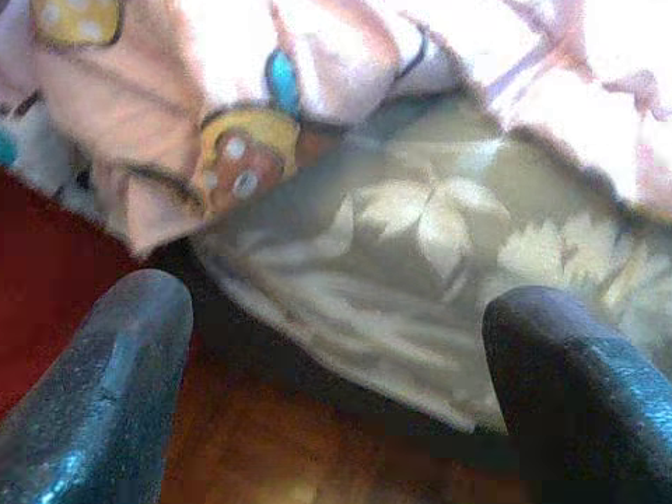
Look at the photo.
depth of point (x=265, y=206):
36 centimetres.
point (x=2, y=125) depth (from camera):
35 centimetres.
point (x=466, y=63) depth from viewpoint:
31 centimetres.
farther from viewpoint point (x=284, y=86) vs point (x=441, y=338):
Point (x=441, y=338).
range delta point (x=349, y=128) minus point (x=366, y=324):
-10 centimetres.
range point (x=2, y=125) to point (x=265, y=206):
17 centimetres.
